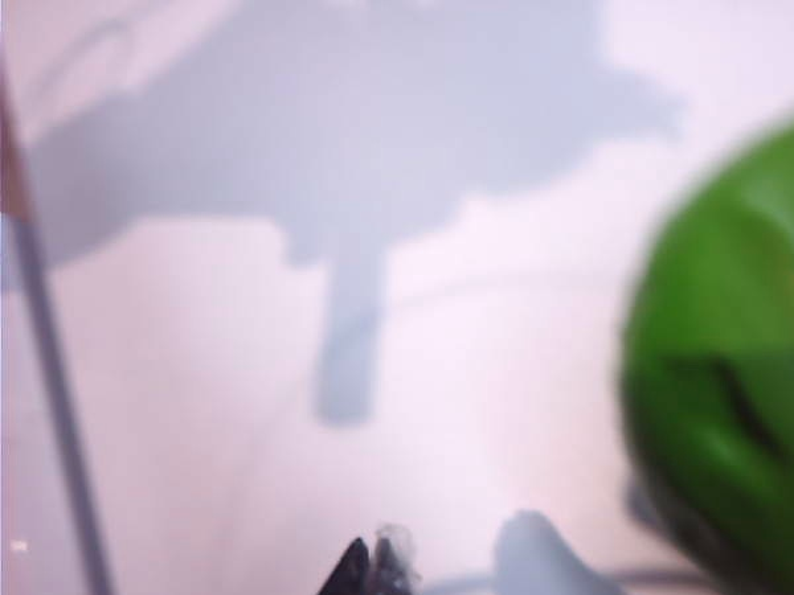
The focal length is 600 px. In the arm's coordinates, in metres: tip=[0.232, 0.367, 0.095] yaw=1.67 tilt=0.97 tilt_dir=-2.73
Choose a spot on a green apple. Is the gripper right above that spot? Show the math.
Green apple: at (747, 450)
Where the gripper would land: (494, 546)
Offset right in the image: about 0.055 m
Offset up in the image: about 0.013 m
Image right, in the arm's axes = (cos(yaw), sin(yaw)) = (cos(1.67), sin(1.67)) = (-0.099, 0.995)
Image up, in the arm's axes = (-sin(yaw), cos(yaw)) = (-0.995, -0.099)
Move = offset right * image right + offset up * image up = 0.055 * (-0.099, 0.995) + 0.013 * (-0.995, -0.099) = (-0.018, 0.053) m
Target = tip + move = (0.232, 0.367) + (-0.018, 0.053) = (0.214, 0.420) m
Length of the move = sqrt((-0.018)^2 + 0.053^2) = 0.056 m
Lined up (within 0.02 m)? 0.056 >= 0.02, so no
